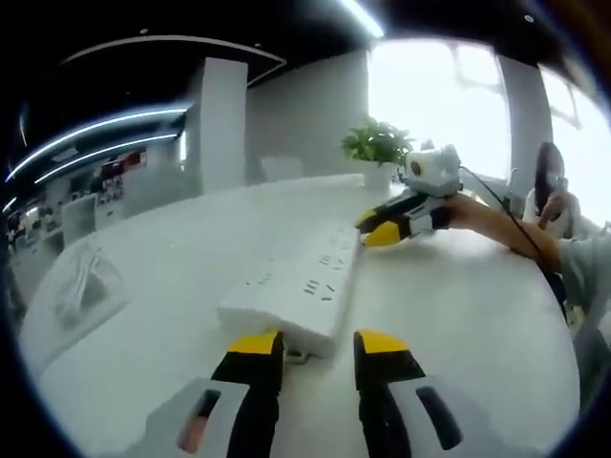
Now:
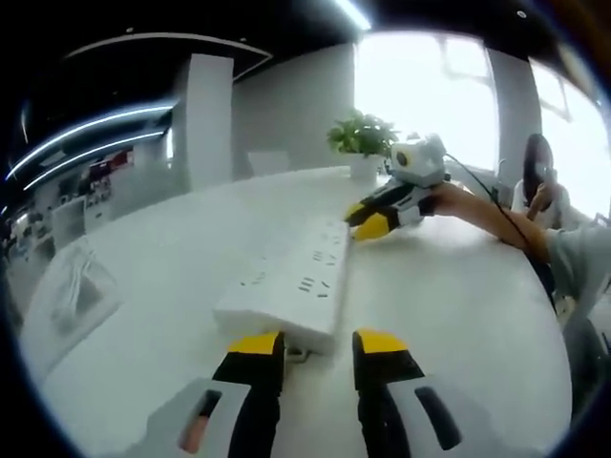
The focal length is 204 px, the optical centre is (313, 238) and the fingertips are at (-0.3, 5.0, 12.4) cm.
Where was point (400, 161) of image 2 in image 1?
[414, 171]
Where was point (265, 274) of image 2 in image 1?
[271, 275]
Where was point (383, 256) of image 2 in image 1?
[393, 263]
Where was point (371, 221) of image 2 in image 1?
[382, 229]
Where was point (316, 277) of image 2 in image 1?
[321, 280]
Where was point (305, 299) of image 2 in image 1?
[308, 301]
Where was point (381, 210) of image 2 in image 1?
[393, 218]
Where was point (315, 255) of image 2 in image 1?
[323, 259]
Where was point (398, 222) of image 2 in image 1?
[409, 231]
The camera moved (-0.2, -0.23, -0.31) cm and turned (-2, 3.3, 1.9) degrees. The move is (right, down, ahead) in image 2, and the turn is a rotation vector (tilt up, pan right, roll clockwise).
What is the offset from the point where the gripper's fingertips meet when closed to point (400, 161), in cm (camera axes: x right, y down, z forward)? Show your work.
Same point in image 1: (414, 171)
Lens distortion: too large to triangulate
Depth by eye ≈ 26.9 cm
Right of the camera ≈ 13.0 cm
Down from the camera ≈ -11.5 cm
Offset = (right, down, depth) − fingertips = (13.0, -11.5, 26.9) − (-0.3, 5.0, 12.4) = (13.3, -16.5, 14.5) cm
Would the fingertips close on that exact spot? no
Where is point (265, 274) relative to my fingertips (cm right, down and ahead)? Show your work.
Same point in image 1: (271, 275)
Lens distortion: small
With the camera's turn undone = (271, 275) rotated by (2, -3.3, -1.9) degrees = (260, 270)
Shift in x = 260 − 265 = -5 px, too small to triangulate
Depth by eye ≈ 15.8 cm
Right of the camera = (x − centre x) × depth ÷ focal length = (265 − 313) × 15.8 ÷ 204 = -3.7 cm
Down from the camera = (y − centre y) × depth ÷ focal length = (274 − 238) × 15.8 ÷ 204 = 2.8 cm
Offset = (right, down, depth) − fingertips = (-3.7, 2.8, 15.8) − (-0.3, 5.0, 12.4) = (-3.4, -2.2, 3.4) cm
Would the fingertips close on that exact spot? no
